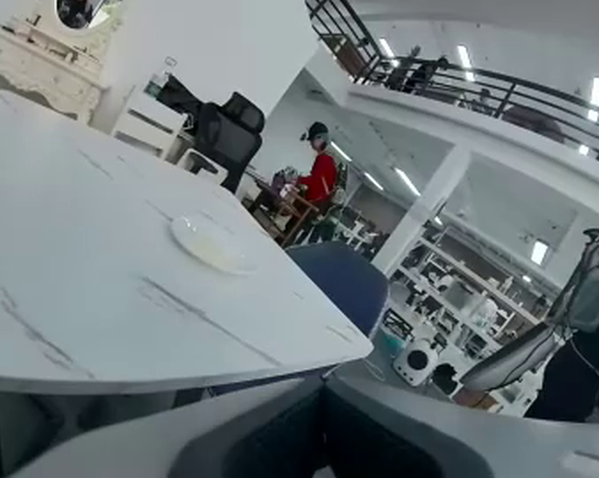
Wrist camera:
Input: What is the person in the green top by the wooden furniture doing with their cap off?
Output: The person by the wooden furniture is actually wearing a red top and has a dark cap on.
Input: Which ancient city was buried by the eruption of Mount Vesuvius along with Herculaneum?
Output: Pompeii
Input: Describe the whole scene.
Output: The tilted view shows a large indoor space with a table in the foreground and a shallow dish on it. Behind it are chairs, a person standing, cluttered shelves and an upper level with a dark railing. Part of the gripper shows along the bottom edge.
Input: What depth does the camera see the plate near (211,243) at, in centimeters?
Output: Roughly 42.2 cm from the viewpoint.
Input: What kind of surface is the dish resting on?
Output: A white marble-patterned tabletop
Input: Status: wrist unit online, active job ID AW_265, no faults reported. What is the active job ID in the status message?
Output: The active job ID is AW_265.
